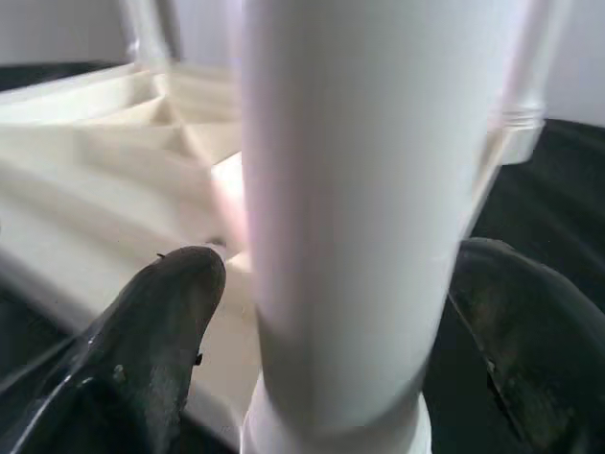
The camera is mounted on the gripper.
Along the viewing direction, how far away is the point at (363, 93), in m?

0.050 metres

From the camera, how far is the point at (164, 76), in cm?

46.3 centimetres

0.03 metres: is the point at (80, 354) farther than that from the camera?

Yep

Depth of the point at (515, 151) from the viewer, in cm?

28.5 centimetres

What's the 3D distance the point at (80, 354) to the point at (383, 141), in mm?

54 millimetres

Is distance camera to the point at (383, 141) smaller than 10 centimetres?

Yep

